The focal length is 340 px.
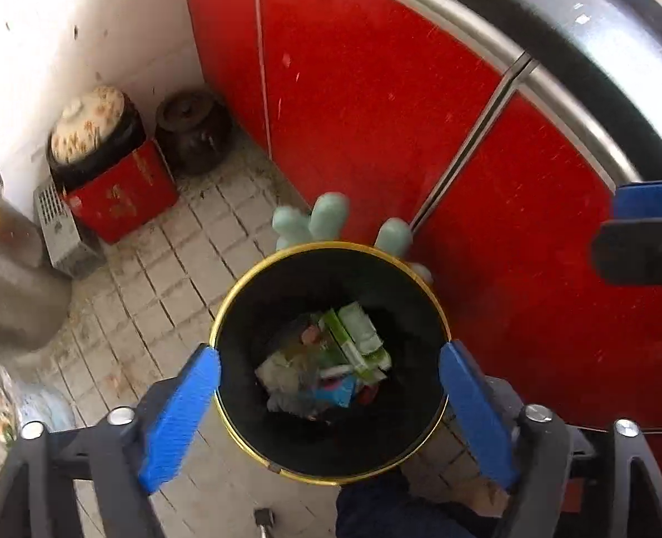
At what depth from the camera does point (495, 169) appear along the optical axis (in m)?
0.27

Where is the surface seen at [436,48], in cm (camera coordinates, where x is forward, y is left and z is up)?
(23.5, -9.0, 18.5)

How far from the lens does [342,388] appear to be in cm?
46.7

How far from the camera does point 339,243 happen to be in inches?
13.89

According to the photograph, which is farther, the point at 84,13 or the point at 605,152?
the point at 84,13

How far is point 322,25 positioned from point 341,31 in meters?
0.04

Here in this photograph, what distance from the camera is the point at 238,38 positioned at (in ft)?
1.71

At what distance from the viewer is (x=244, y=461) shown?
694 millimetres

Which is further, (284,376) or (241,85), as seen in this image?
(241,85)

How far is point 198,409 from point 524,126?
0.895ft

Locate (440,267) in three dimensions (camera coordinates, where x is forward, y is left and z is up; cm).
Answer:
(45.5, -15.1, 0.2)

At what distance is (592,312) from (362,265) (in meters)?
0.25

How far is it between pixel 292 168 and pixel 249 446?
59.0 centimetres

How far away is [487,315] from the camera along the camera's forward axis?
16.70 inches

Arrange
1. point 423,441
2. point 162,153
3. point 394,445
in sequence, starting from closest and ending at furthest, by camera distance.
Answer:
point 423,441 → point 394,445 → point 162,153

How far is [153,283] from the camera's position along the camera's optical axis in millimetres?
816

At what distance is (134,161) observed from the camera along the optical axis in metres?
0.65

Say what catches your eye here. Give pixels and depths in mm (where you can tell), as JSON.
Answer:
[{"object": "red box", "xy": [124, 196], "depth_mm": 717}, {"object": "pale green rubber glove", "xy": [324, 218], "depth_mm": 436}, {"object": "brown clay pot", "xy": [192, 130], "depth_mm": 751}, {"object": "steel pot", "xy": [8, 285]}]
